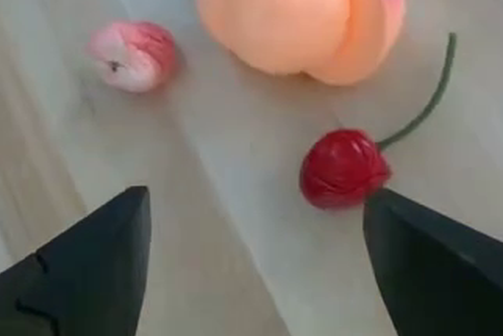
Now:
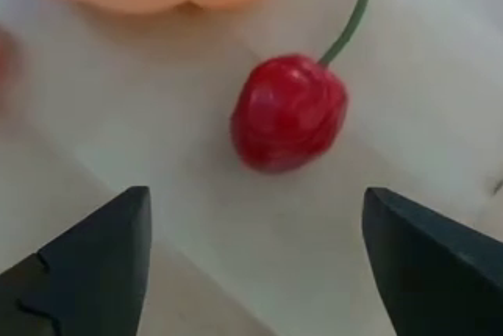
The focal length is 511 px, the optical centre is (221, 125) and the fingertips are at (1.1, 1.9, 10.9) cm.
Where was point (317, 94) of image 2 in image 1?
[364, 163]
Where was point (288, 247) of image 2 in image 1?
[313, 263]
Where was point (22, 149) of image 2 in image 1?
[166, 134]
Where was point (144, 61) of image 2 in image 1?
[263, 102]
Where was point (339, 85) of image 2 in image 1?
[384, 163]
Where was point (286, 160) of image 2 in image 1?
[331, 200]
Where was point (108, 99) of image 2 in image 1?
[231, 119]
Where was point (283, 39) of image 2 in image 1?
[363, 118]
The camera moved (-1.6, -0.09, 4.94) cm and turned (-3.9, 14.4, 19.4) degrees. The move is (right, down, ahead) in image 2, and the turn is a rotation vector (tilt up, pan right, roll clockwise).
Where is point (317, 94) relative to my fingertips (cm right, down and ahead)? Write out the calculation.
Same point in image 1: (364, 163)
Lens distortion: small
Corrected for the turn = (364, 163) rotated by (3.9, -14.4, -19.4) degrees = (233, 101)
Parallax in x = 233 - 317 = -84 px
Pixels from centre = 233 - 221 = 12 px
Depth = (focal length * move right - pixels from centre * move ahead) / parallax = (511 * (-1.6) - 12 * 4.94) / (-84) = (-817.6 - 59.28) / (-84) = -876.88 / (-84) = 10.4 cm
Right of the camera = (x - centre x) * depth / focal length = (317 - 221) * 10.4 / 511 = 2.0 cm
Down from the camera = (y - centre y) * depth / focal length = (94 - 125) * 10.4 / 511 = -0.6 cm
Offset = (right, down, depth) - fingertips = (2.0, -0.6, 10.4) - (1.1, 1.9, 10.9) = (0.9, -2.5, -0.5) cm
Between the fingers? no
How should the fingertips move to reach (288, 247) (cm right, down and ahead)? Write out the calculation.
Same point in image 1: (313, 263)
Lens distortion: small
Corrected for the turn = (313, 263) rotated by (3.9, -14.4, -19.4) degrees = (219, 208)
Parallax in x = 219 - 288 = -69 px
Pixels from centre = 219 - 221 = -2 px
Depth = (focal length * move right - pixels from centre * move ahead) / parallax = (511 * (-1.6) - (-2) * 4.94) / (-69) = (-817.6 - (-9.88)) / (-69) = -807.72 / (-69) = 11.7 cm
Right of the camera = (x - centre x) * depth / focal length = (288 - 221) * 11.7 / 511 = 1.5 cm
Down from the camera = (y - centre y) * depth / focal length = (247 - 125) * 11.7 / 511 = 2.8 cm
Offset = (right, down, depth) - fingertips = (1.5, 2.8, 11.7) - (1.1, 1.9, 10.9) = (0.4, 0.9, 0.8) cm
Between the fingers? maybe
